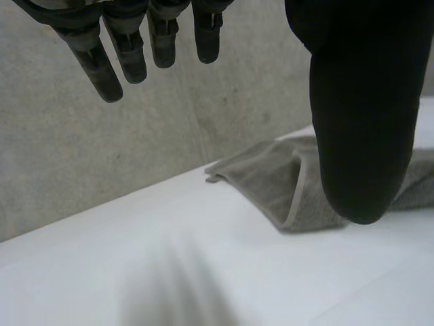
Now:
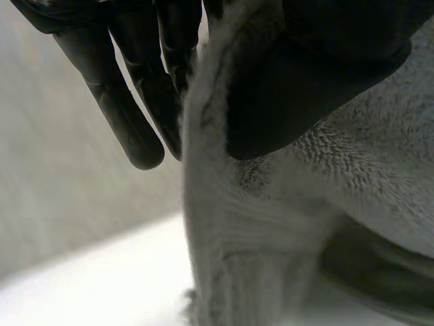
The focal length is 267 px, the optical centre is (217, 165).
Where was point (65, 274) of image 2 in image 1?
[53, 236]
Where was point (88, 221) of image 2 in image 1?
[75, 187]
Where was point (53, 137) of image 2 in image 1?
[36, 101]
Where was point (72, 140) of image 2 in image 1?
[56, 105]
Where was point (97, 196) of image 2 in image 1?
[84, 163]
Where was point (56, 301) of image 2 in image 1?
[46, 257]
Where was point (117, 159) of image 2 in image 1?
[103, 125]
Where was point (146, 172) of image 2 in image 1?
[132, 139]
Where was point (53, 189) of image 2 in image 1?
[38, 154]
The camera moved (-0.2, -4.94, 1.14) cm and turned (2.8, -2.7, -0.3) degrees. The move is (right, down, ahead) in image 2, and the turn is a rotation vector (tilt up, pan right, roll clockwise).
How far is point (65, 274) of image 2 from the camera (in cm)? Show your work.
Same point in image 1: (53, 236)
Lens distortion: small
Corrected for the turn = (53, 236) rotated by (-2.8, 2.7, 0.3) degrees = (67, 247)
Shift in y = 247 - 274 = -27 px
Pixels from centre = 247 - 165 = 82 px
Depth = (focal length × move down - pixels from centre × move ahead) / shift = (267 × (-4.94) - 82 × 1.14) / (-27) = (-1318.98 - 93.48) / (-27) = -1412.46 / (-27) = 52.3 cm
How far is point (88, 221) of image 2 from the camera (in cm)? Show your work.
Same point in image 1: (75, 187)
Lens distortion: small
Corrected for the turn = (75, 187) rotated by (-2.8, 2.7, 0.3) degrees = (90, 199)
Shift in y = 199 - 221 = -22 px
Pixels from centre = 199 - 165 = 34 px
Depth = (focal length × move down - pixels from centre × move ahead) / shift = (267 × (-4.94) - 34 × 1.14) / (-22) = (-1318.98 - 38.76) / (-22) = -1357.74 / (-22) = 61.7 cm
